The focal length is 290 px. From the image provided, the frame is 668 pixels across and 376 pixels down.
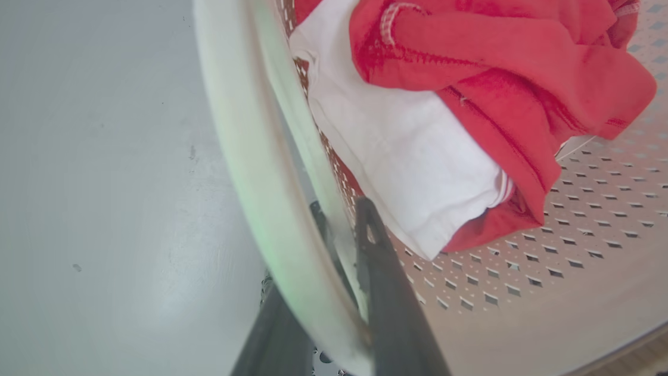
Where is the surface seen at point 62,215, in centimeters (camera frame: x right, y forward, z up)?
(-40.3, 43.7, -4.1)

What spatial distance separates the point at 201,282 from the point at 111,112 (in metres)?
0.287

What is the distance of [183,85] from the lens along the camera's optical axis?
1.381ft

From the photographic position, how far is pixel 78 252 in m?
0.452

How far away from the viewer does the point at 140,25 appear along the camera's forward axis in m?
0.395

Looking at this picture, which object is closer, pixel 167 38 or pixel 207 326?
pixel 167 38

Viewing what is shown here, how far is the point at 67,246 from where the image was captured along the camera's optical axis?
447 mm

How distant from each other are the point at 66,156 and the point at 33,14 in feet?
0.618

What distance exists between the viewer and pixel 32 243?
43.9 centimetres

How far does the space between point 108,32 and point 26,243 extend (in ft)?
1.107

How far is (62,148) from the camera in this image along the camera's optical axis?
0.416 m

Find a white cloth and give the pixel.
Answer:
[409,161]

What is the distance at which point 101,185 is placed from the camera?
43.5cm

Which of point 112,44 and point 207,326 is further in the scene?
point 207,326

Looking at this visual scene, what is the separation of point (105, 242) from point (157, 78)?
0.859ft

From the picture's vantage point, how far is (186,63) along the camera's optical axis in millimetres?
415

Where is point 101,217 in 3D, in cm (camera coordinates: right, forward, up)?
(-34.9, 44.5, -4.4)
